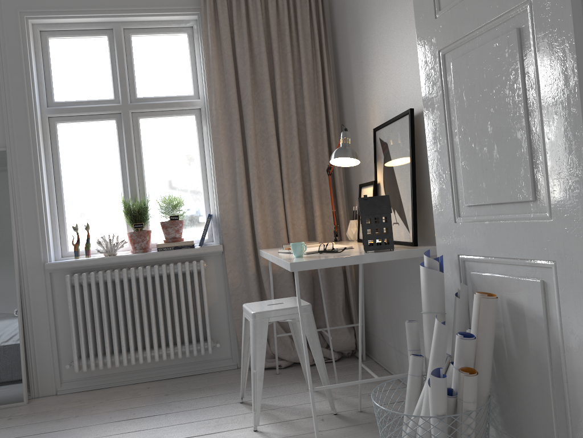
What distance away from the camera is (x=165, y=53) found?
11.2 ft

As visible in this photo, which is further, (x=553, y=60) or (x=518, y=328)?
(x=518, y=328)

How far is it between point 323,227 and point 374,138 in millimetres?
790

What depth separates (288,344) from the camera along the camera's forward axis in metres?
3.20

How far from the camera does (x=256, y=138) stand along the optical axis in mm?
3301

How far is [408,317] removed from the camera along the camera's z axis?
2.63 meters

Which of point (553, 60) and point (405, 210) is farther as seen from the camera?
point (405, 210)

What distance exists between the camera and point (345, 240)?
3302 millimetres

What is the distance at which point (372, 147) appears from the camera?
9.61 feet

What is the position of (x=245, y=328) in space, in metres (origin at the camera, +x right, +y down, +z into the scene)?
(-0.24, 0.59, 2.68)

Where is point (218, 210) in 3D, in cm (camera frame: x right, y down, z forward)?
(-49, -4, 335)

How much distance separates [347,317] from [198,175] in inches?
54.6

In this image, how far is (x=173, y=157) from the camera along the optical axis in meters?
3.43

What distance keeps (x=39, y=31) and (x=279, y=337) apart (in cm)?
251

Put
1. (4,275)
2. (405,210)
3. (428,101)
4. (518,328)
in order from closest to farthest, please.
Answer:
(518,328) → (428,101) → (405,210) → (4,275)

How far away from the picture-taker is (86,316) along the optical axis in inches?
121

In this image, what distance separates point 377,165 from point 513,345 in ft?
4.43

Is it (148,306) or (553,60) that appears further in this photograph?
(148,306)

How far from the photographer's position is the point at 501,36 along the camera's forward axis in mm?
1487

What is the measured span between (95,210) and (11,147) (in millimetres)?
619

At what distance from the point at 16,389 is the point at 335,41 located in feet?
9.78

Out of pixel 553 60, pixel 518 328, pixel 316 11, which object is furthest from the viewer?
pixel 316 11

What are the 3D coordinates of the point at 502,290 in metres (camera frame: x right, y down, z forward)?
(0.66, 0.23, 1.58)
